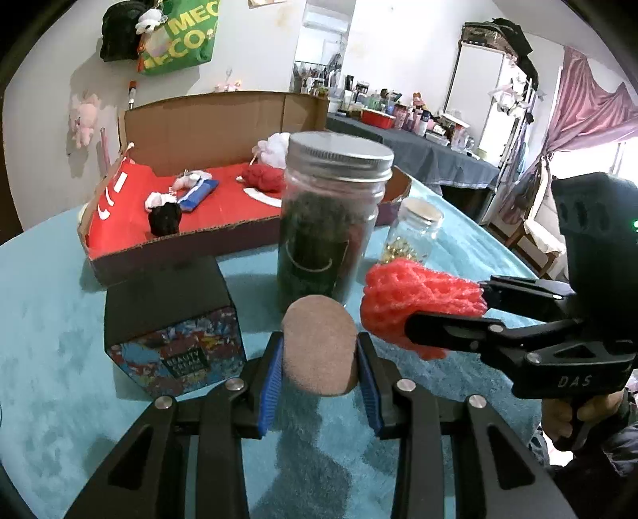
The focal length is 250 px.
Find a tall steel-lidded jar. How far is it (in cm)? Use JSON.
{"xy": [331, 216], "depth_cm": 12.0}
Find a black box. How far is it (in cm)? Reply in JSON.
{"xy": [172, 319], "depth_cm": 9.0}
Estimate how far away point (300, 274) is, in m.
0.147
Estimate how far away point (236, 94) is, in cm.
30.6
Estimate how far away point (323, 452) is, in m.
0.116
